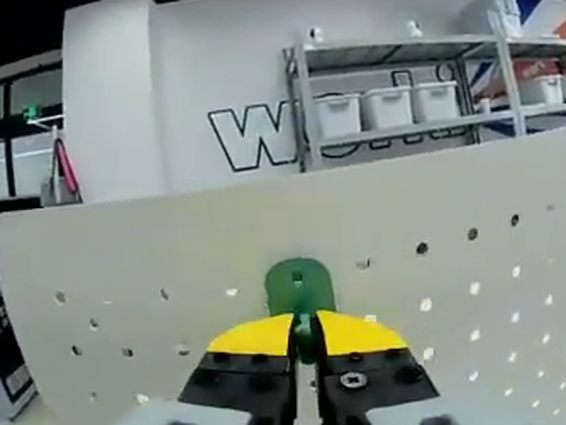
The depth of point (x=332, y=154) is 256 centimetres.
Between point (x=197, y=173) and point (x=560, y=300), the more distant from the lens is point (x=197, y=173).
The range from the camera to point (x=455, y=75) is 262 centimetres.
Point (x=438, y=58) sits 249 centimetres from the camera.
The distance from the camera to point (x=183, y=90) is 245 centimetres.
